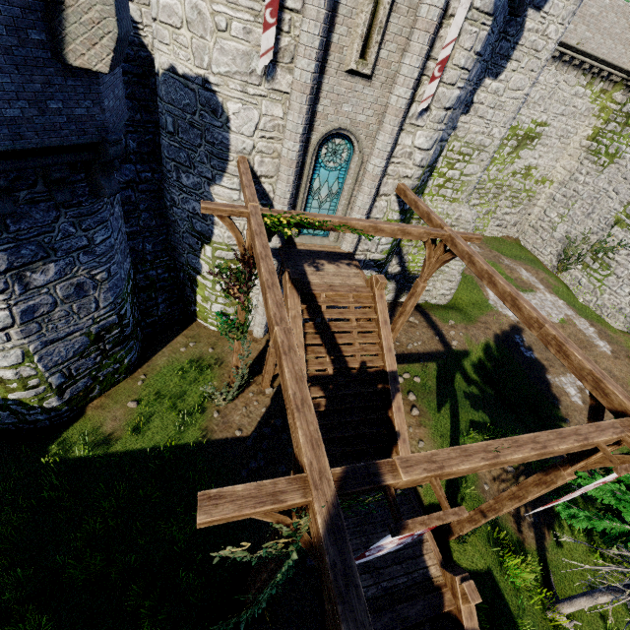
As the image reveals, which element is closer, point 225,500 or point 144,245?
point 225,500

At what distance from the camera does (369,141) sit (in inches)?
405

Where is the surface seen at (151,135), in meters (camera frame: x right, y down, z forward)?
(-5.82, -6.38, 11.19)

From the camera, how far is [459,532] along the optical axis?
880cm

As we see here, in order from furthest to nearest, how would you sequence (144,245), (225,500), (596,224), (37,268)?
1. (596,224)
2. (144,245)
3. (37,268)
4. (225,500)

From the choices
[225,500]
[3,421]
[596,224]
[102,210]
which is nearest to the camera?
[225,500]

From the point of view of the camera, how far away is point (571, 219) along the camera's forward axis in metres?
26.4

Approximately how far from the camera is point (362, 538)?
773 centimetres

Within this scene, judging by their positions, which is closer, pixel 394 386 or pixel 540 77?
pixel 394 386

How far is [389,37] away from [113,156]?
775cm

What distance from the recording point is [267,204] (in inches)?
432

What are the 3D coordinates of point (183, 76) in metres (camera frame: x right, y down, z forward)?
(-3.74, -6.80, 8.98)

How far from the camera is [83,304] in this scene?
8.79 meters

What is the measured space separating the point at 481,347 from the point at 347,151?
13.1 meters

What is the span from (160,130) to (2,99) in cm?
610

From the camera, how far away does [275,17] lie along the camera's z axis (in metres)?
7.54

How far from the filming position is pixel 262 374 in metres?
13.4

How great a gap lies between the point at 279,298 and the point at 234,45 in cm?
728

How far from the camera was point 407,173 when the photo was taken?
11.5 m

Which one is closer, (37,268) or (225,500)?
(225,500)

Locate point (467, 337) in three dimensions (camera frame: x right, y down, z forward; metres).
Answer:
(8.52, 1.24, 17.66)

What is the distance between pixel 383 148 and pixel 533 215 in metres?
26.9

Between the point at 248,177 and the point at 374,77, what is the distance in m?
4.73
